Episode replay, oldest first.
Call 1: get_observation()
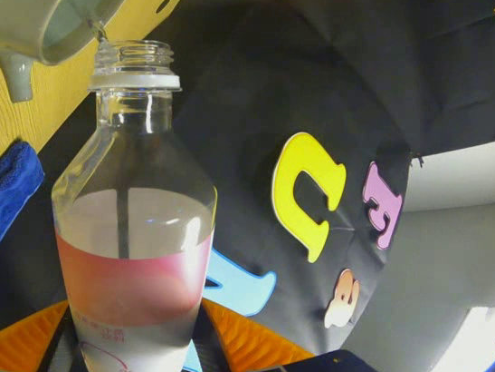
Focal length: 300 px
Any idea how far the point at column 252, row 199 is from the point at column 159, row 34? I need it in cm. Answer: 48.6 centimetres
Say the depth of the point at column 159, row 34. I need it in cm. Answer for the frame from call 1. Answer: 57.6 centimetres
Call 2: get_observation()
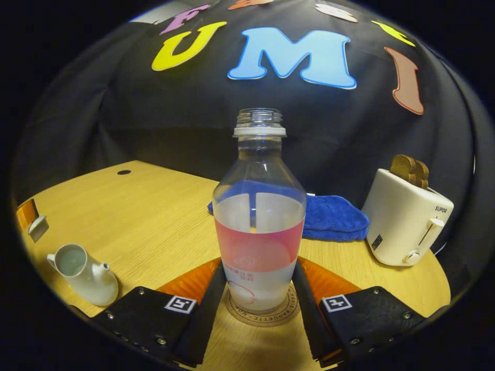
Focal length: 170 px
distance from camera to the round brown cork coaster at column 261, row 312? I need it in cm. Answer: 10.0 centimetres
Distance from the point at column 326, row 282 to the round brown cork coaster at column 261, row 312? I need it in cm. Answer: 6.9 centimetres
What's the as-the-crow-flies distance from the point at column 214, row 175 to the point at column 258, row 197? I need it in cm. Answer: 41.7 centimetres
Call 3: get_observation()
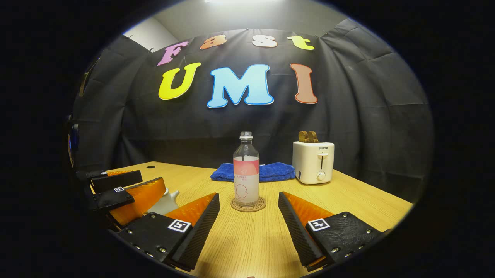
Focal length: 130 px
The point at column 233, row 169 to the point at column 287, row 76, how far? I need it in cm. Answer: 56.0 centimetres
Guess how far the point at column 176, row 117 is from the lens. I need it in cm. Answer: 59.0 centimetres
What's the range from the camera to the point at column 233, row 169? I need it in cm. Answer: 45.5 centimetres
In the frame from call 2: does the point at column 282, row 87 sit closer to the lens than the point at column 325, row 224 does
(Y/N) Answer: N
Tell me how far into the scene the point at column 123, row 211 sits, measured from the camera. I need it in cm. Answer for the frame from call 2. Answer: 26.3 centimetres
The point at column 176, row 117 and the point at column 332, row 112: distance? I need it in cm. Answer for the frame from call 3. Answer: 82.2 centimetres
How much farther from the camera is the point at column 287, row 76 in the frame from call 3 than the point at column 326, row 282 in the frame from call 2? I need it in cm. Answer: 43.4 centimetres
